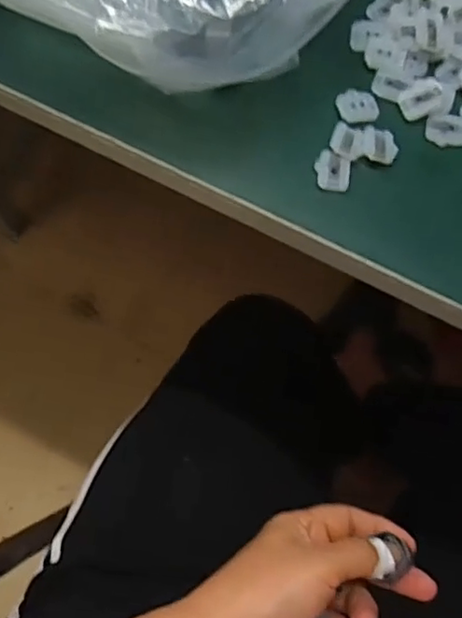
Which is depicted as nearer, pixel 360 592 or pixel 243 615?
pixel 243 615

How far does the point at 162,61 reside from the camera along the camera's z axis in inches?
12.43

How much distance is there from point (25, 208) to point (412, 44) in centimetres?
91.0

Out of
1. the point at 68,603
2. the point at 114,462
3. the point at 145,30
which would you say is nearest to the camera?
the point at 145,30

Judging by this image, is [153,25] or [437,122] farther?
[437,122]

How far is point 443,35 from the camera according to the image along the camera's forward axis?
0.339 m

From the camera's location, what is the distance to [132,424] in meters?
0.547

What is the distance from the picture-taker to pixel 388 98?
0.336 m

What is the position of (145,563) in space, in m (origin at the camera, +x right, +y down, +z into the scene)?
(-0.075, 0.223, 0.519)

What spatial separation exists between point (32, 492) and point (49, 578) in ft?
1.865

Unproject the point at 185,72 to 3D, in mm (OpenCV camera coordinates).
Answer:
(-24, -123, 320)

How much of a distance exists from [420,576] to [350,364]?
1.779 ft

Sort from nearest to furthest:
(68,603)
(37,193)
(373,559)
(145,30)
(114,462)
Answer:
(145,30) < (373,559) < (68,603) < (114,462) < (37,193)

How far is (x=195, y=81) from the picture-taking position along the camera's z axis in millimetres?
323

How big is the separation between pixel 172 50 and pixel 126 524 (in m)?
0.386

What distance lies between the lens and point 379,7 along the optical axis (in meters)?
0.357

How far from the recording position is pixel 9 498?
3.235ft

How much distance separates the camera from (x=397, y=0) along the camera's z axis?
1.162ft

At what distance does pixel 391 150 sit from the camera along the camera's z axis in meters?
0.318

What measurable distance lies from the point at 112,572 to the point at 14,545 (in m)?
0.086

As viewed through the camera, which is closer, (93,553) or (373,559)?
(373,559)

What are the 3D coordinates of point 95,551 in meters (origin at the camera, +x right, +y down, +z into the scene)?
(-0.114, 0.203, 0.496)

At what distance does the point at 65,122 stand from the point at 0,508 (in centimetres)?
82.4
